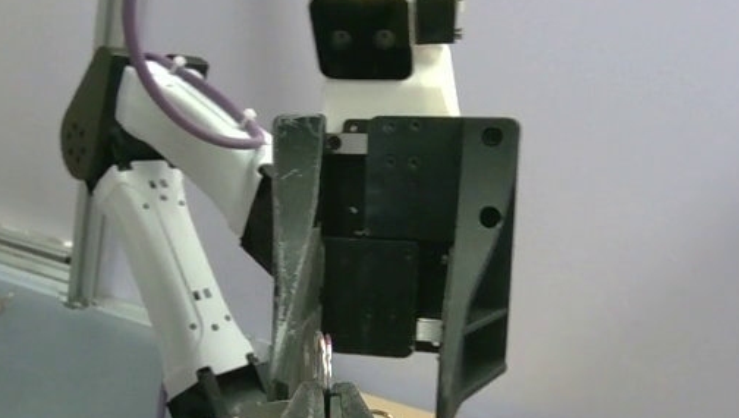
Q1. Length of the straight line joining the point at <91, 247> and the point at <663, 77>? Give it in inches. A rough figure will do. Just the number.
A1. 27

Q2. What's the range from the camera to the point at <91, 247>? Give it in inches. A rough figure will do. Just the number.
A2. 31

Q3. Which is nearest the camera out of the point at <450, 192> and the point at <663, 77>?
A3. point at <450, 192>

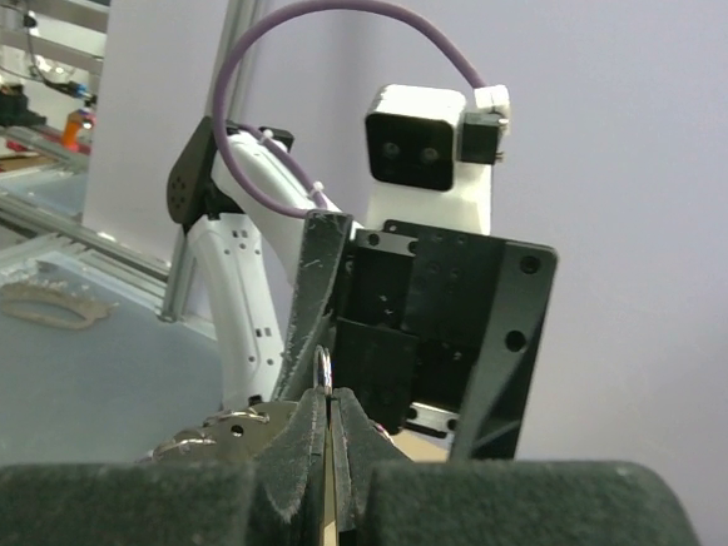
Q4. Length of the straight line joining the point at <179, 252> and the point at <34, 144>? Give it in inches. A rough figure will do. Just the number.
A4. 34

Q5. What's the range from the camera to the point at <668, 189>? Give it in inches. A rough figure will do. Just the number.
A5. 25

Q6. Which is nearest the camera out of the point at <34, 144> and the point at <396, 164>?
A6. point at <396, 164>

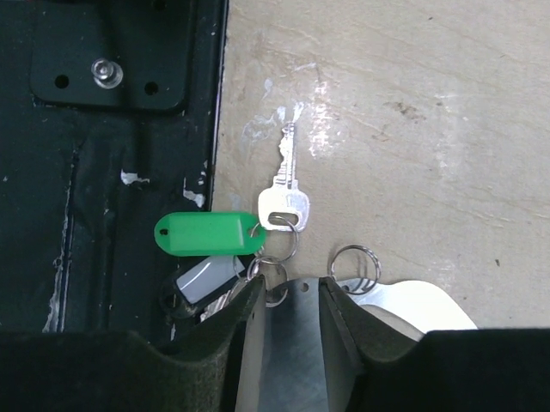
Q7. Length of the straight line joining the point at <291, 301> and the point at <202, 41>? Give it in inches. A rough figure will do. Just the number.
A7. 5

Q8. What's the range from the camera to the point at <291, 301>? Give it in inches. A rough figure will do. Just the number.
A8. 7

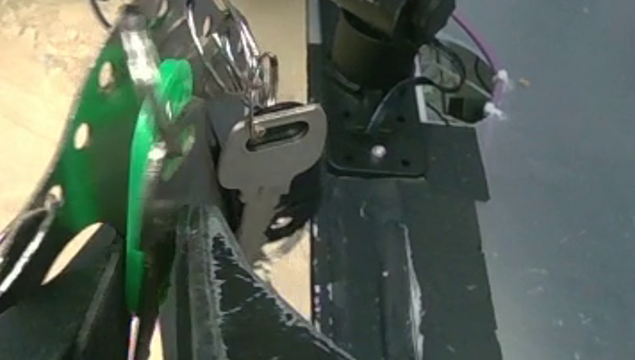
Q9. Length of the straight line joining the point at <616, 321> and the point at <566, 56>? Give it in inches. A rough figure will do. Just the number.
A9. 9

Q10. What's the range from the camera to the point at <593, 229>? Give it in inches. A rough figure will do. Just the number.
A10. 22

